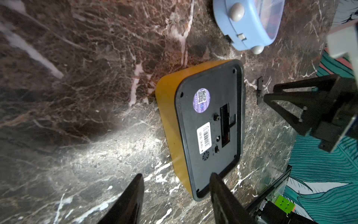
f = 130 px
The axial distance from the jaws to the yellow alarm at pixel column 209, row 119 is 5.6cm.
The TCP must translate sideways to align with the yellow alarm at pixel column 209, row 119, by 3.7cm to the right.
